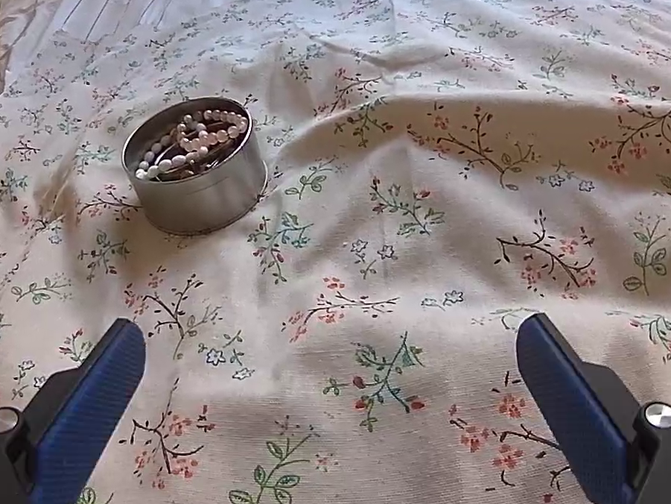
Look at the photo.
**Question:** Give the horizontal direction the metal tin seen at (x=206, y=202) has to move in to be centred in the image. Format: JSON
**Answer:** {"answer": "right"}

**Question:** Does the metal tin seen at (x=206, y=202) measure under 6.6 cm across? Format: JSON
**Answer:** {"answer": false}

